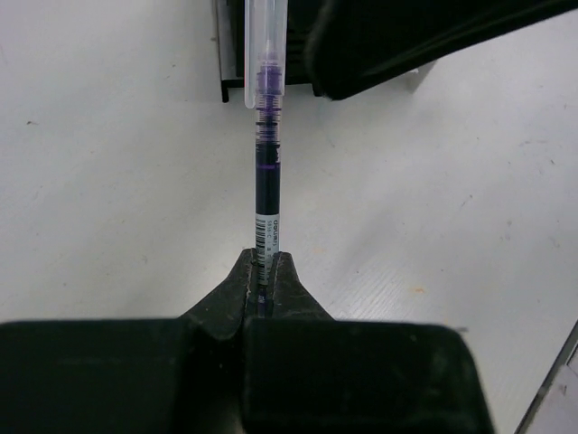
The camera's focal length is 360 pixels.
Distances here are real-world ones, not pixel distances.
line length point <302, 172> to point <265, 145>:
23.5 centimeters
camera-to-point <265, 145> distance:
12.8 centimeters
camera range to point <569, 124>:
41.5 centimeters
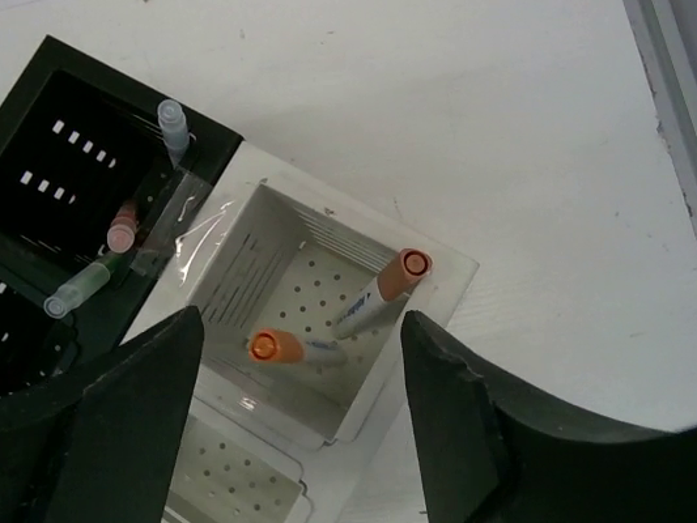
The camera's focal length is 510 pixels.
line length point <408, 256> to point <62, 259>:
14.8 centimeters
camera-to-point <50, 517> distance:
6.7 centimeters
camera range to point <408, 256>:
18.5 centimeters
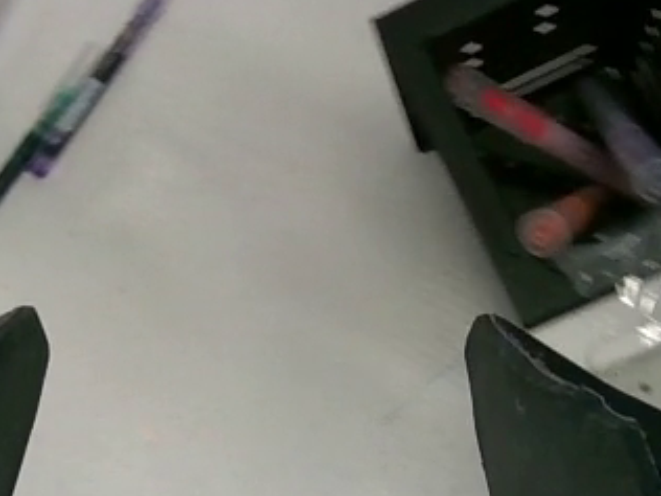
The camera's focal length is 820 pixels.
line length point <13, 124> to point <360, 114>:
18.6 centimeters
camera-to-point <24, 130> distance:
42.4 centimeters
camera range to point <147, 342>:
38.8 centimeters
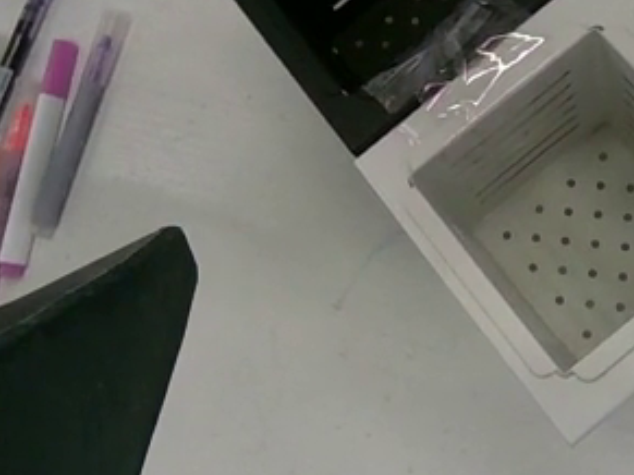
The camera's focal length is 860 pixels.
line length point <489, 51> to point <600, 317>:
13.3 centimeters
camera-to-point <598, 9> distance:
24.7 centimeters
camera range to point <613, 434>:
34.9 centimeters
